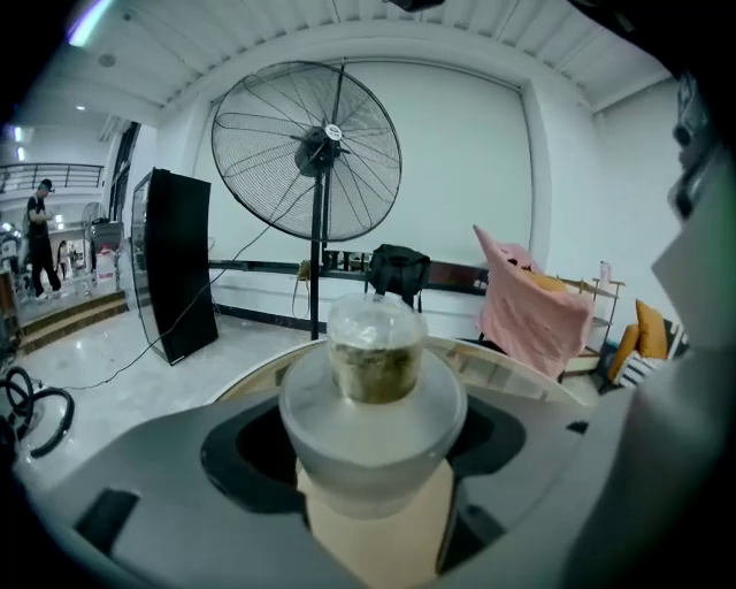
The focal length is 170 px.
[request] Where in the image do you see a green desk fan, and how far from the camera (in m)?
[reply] This photo doesn't show any green desk fan.
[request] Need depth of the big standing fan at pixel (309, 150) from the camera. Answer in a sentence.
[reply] The big standing fan at pixel (309, 150) sits 0.53 meters from the camera.
